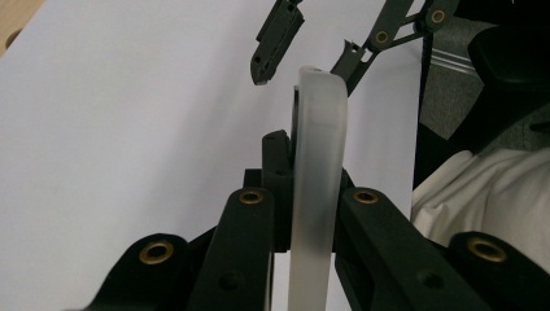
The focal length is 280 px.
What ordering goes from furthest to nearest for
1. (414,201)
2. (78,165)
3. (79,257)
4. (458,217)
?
1. (414,201)
2. (458,217)
3. (78,165)
4. (79,257)

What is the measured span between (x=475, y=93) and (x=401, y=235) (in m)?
1.253

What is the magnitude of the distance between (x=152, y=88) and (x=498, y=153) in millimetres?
446

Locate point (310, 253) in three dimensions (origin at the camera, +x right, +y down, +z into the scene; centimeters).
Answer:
(1.1, 3.0, 8.7)

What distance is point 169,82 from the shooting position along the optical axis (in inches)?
13.15

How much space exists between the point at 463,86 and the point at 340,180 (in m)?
1.229

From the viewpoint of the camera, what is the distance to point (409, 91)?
35.0 cm

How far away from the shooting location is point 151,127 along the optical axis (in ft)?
1.021

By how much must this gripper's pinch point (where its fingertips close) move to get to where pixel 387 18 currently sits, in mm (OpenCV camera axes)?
(41, -64, 16)

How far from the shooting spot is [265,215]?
0.229 feet

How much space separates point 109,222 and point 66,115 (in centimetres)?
13.6

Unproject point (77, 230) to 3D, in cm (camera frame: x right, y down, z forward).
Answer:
(-18.9, 7.2, 26.7)

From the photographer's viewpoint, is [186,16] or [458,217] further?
[186,16]

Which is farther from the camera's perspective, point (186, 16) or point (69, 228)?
point (186, 16)

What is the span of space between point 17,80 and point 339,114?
1.336ft

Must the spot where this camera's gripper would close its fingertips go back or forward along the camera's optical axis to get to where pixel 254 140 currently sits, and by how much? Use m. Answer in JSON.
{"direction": "forward", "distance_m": 0.201}

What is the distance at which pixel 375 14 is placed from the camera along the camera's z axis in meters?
0.394

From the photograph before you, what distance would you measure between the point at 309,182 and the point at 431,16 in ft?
0.327

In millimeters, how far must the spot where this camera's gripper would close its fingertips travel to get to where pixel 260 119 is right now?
217

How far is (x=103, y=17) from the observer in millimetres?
364

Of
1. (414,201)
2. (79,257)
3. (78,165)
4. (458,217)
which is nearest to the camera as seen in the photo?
(79,257)

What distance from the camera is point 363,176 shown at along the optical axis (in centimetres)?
30.4

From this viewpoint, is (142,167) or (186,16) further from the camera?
(186,16)

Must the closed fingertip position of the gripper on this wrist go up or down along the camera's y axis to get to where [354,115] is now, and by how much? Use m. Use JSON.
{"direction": "up", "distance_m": 0.049}

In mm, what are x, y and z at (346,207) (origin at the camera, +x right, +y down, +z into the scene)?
(19, 14, 75)

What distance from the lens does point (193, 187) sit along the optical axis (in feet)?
0.949

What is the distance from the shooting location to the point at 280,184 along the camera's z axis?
0.087 m
